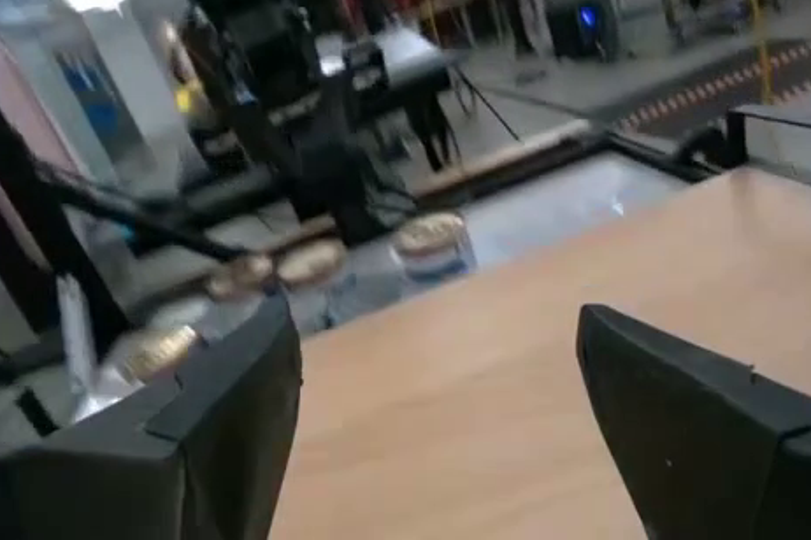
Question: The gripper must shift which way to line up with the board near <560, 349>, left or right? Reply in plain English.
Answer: The lateral correction needed for the board near <560, 349> is to the right.

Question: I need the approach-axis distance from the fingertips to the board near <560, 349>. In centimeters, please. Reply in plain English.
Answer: Moving straight along its axis, the tool tip reaches the level of the board near <560, 349> after 9.9 cm.

